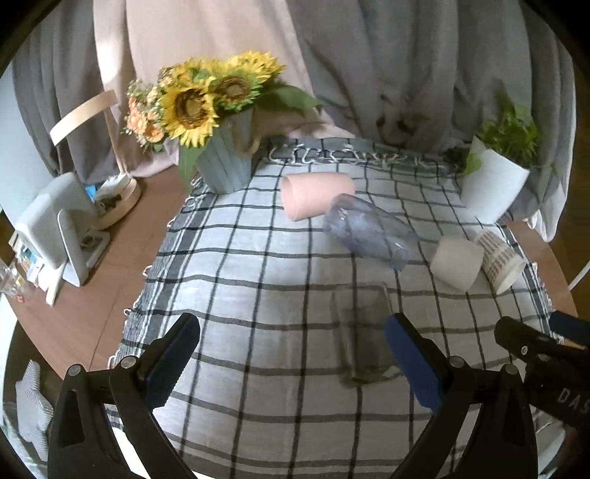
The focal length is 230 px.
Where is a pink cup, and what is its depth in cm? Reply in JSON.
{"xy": [315, 195], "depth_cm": 32.5}
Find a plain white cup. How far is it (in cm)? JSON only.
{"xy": [457, 264], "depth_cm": 23.3}
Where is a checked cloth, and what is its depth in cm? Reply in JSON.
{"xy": [258, 280], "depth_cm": 29.1}
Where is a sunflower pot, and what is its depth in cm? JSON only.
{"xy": [225, 162], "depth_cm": 37.0}
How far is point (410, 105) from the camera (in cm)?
36.7
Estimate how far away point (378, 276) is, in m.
0.287
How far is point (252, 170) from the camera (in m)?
0.475
